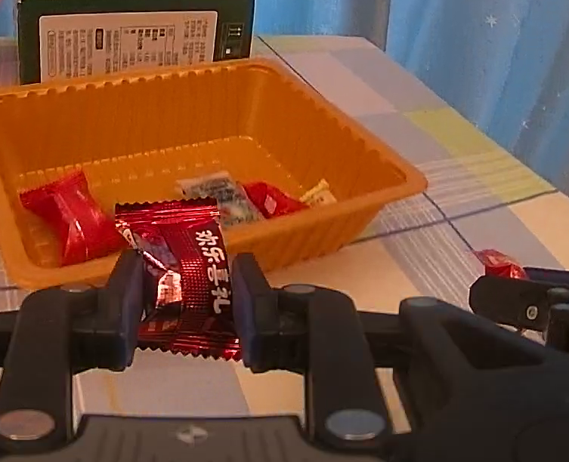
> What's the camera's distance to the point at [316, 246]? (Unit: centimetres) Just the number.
38.7
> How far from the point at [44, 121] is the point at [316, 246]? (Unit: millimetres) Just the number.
226
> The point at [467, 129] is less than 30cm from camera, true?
No
